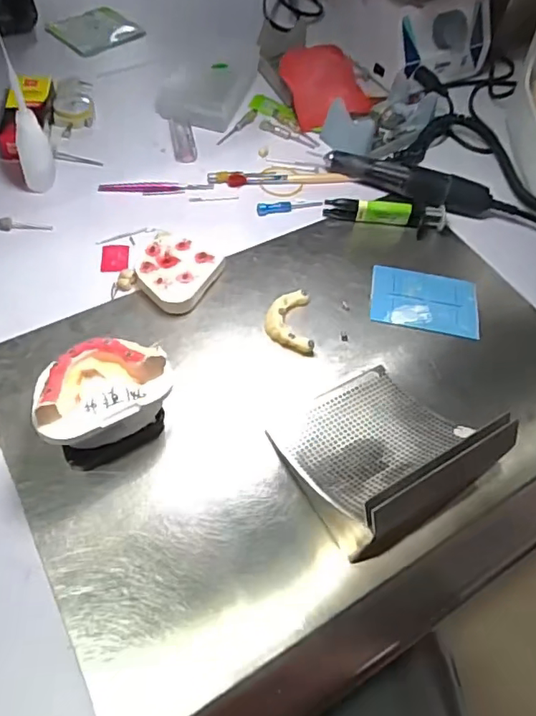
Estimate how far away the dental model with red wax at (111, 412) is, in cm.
33.1
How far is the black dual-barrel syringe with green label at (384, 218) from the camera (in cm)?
46.3
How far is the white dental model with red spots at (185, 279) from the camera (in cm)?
41.2
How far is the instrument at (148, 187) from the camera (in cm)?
47.2
